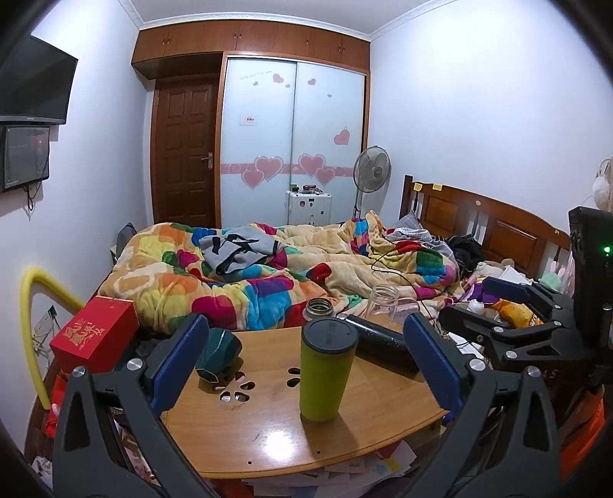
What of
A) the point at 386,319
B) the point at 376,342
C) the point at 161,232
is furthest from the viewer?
the point at 161,232

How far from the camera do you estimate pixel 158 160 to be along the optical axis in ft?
7.471

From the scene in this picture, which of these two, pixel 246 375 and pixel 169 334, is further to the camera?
pixel 169 334

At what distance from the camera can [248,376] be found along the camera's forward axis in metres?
0.374

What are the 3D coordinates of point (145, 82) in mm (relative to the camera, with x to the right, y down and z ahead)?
(-1898, -1935, 1737)

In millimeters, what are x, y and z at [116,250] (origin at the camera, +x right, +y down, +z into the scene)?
(-1600, 23, 1503)

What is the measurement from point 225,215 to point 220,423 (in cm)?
215.7

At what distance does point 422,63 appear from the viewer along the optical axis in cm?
131.0

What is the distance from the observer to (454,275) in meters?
0.881

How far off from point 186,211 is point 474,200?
289.3 centimetres

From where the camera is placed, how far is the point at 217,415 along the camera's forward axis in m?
0.281

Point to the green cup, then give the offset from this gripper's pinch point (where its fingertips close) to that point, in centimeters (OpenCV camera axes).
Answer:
[326,374], offset (2.2, 10.6, 10.5)

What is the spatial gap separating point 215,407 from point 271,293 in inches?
17.14

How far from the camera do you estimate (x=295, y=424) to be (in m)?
0.285

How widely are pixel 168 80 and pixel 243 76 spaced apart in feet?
3.759

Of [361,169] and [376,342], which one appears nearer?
[376,342]

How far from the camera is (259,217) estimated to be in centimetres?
232.7

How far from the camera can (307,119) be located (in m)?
2.095

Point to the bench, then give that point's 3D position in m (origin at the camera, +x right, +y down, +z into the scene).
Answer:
[268, 433], at (-0.057, 0.275, 0.265)
